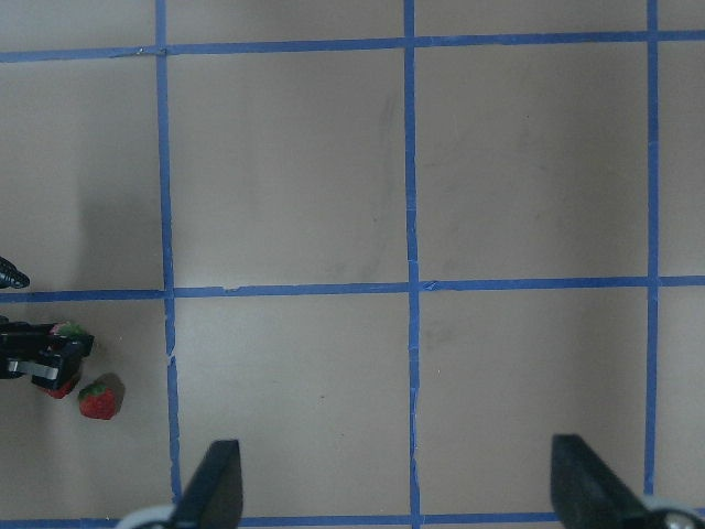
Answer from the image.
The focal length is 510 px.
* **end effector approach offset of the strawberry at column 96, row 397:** 0.316 m
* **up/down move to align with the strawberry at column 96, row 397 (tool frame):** 0.101 m down
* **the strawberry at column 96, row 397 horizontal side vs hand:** left
